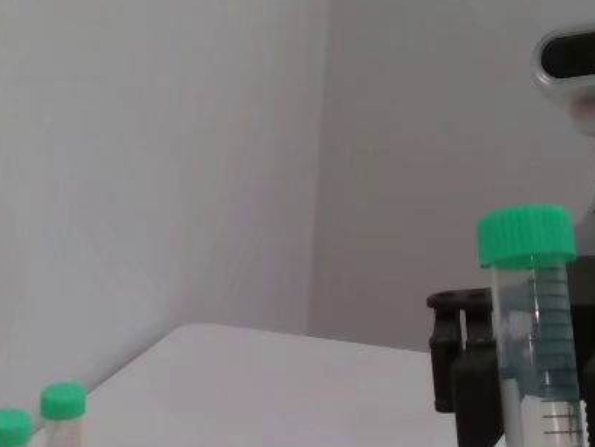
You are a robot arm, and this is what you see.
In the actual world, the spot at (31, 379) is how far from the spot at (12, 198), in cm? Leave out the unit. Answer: 14.4
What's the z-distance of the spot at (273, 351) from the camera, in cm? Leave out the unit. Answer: 84.2
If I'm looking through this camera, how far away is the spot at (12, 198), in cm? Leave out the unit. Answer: 63.9
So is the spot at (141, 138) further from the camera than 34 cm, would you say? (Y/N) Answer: Y
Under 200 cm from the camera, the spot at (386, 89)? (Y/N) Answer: Y
